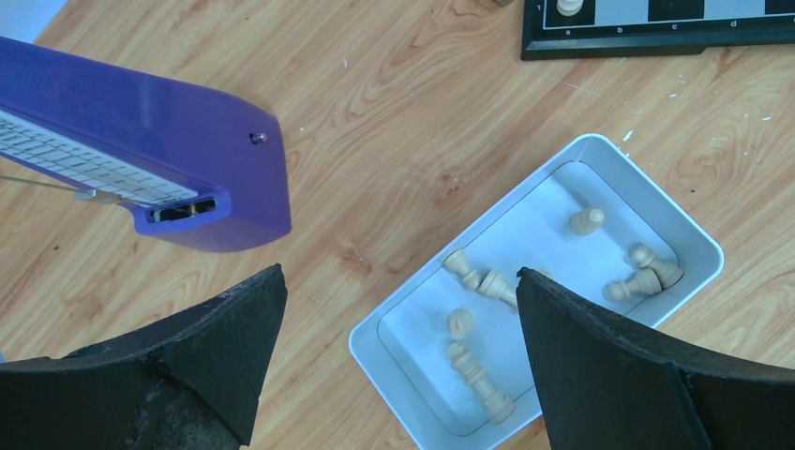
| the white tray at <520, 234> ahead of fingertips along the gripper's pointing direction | 0.091 m |
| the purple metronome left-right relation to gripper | left |
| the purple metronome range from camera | 0.224 m |
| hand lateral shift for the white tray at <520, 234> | right by 0.080 m |
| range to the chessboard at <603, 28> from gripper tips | 0.231 m |
